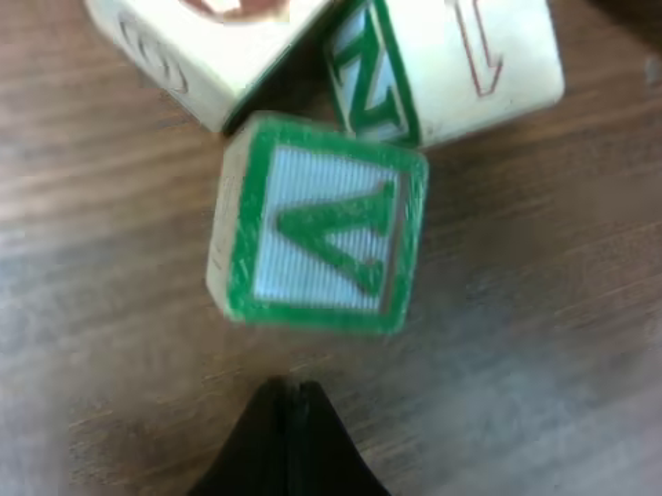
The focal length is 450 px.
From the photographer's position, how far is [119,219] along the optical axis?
86mm

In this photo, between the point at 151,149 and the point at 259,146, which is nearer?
the point at 259,146

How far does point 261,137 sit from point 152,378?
5.7cm

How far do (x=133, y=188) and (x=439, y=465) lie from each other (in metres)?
0.10

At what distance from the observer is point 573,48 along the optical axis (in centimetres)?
12.1

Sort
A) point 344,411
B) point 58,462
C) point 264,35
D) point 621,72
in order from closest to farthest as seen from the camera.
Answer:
point 264,35, point 58,462, point 344,411, point 621,72

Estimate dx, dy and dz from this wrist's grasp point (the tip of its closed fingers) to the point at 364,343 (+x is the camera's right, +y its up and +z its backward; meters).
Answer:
(0.017, 0.011, -0.012)

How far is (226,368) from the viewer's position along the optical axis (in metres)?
0.10

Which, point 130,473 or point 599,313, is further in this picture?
point 599,313

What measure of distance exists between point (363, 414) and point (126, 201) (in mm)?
72

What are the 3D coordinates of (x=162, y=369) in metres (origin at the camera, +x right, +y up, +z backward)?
(-0.035, -0.026, -0.091)

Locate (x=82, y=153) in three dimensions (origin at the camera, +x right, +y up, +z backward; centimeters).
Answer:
(-4.8, 1.8, -8.3)

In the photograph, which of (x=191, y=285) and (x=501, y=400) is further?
(x=501, y=400)

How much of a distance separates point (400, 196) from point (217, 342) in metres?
0.05

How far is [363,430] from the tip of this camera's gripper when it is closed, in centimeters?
2.4

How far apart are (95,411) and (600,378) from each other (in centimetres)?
13.2

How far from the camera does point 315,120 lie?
0.10 meters

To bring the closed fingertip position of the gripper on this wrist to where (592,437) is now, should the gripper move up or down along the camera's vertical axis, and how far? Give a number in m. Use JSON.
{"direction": "down", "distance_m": 0.020}

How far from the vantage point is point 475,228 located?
0.11 metres

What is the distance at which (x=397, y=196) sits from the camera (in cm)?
7.3

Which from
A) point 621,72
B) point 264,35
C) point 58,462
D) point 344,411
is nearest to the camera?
point 264,35

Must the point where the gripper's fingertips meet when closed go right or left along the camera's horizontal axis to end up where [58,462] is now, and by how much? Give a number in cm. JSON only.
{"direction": "left", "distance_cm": 4.5}

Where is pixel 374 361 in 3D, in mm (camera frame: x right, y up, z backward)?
(10, -27, -107)

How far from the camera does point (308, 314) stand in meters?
0.07

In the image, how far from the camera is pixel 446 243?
0.11 metres

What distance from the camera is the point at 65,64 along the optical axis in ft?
0.27
